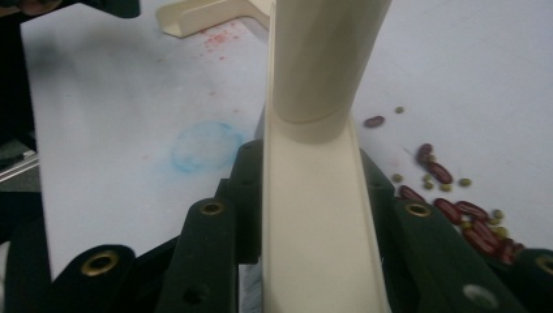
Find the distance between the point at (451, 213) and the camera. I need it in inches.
5.8 in.
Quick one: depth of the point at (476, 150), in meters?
0.171 m.
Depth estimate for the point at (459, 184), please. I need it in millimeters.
159 mm.
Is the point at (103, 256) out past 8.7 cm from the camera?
Nope.
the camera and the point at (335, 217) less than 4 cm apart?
Nope.
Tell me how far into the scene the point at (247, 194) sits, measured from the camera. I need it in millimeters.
81 mm.
